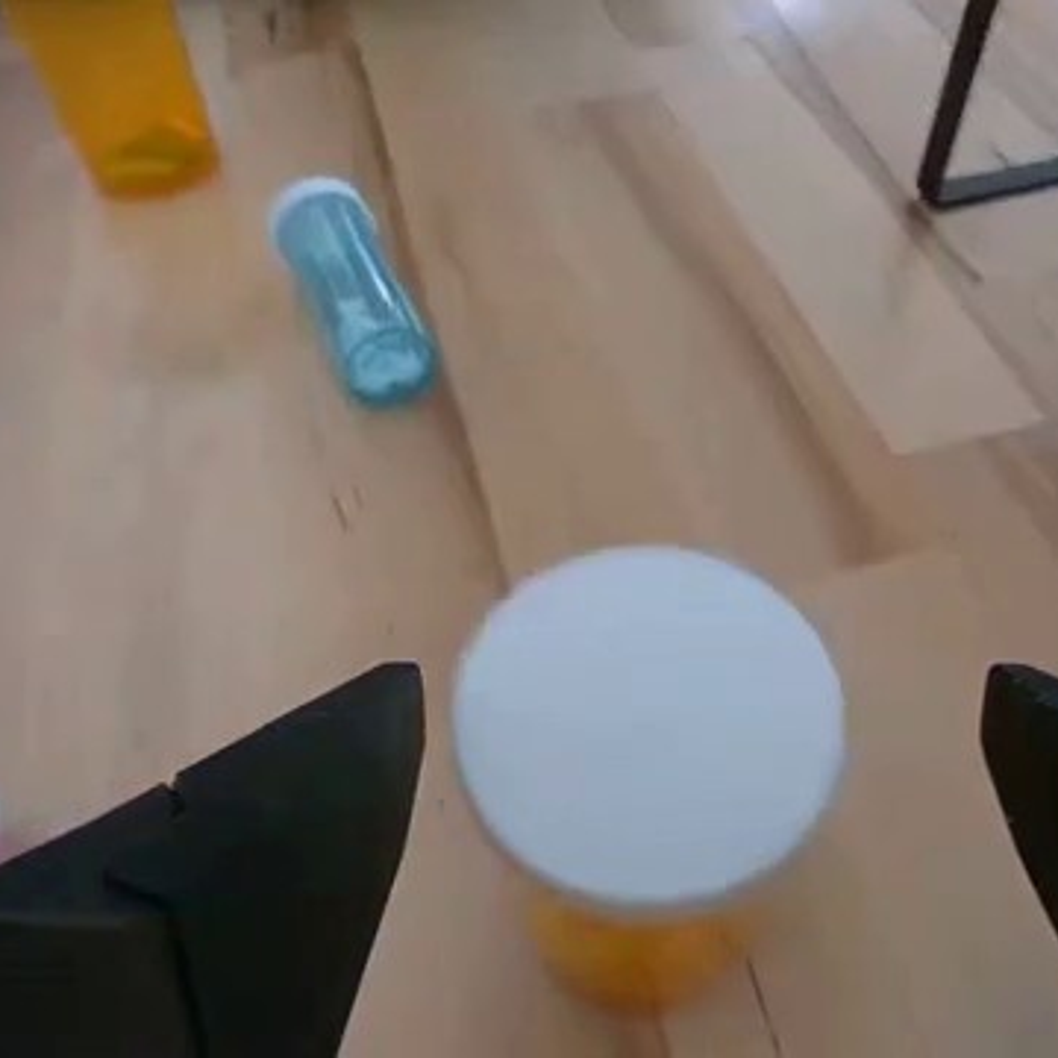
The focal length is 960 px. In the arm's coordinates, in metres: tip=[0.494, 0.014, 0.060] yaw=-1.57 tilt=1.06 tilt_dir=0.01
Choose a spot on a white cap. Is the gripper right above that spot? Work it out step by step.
White cap: pixel (648, 686)
Spot straight below the gripper: (718, 695)
Error right in the image ~ -0.008 m
Error up in the image ~ 0.000 m
Image right, in the arm's axes = (cos(yaw), sin(yaw)) = (cos(-1.57), sin(-1.57)) = (0.001, -1.000)
Image up, in the arm's axes = (-sin(yaw), cos(yaw)) = (1.000, 0.001)
Move = error right * image right + error up * image up = -0.008 * (0.001, -1.000) + 0.000 * (1.000, 0.001) = (0.000, 0.008) m
Target = tip + move = (0.494, 0.014) + (0.000, 0.008) = (0.494, 0.022) m
Distance to move = sqrt(0.000**2 + 0.008**2) = 0.008 m
Lined up (within 0.02 m)? 0.008 < 0.02, so yes
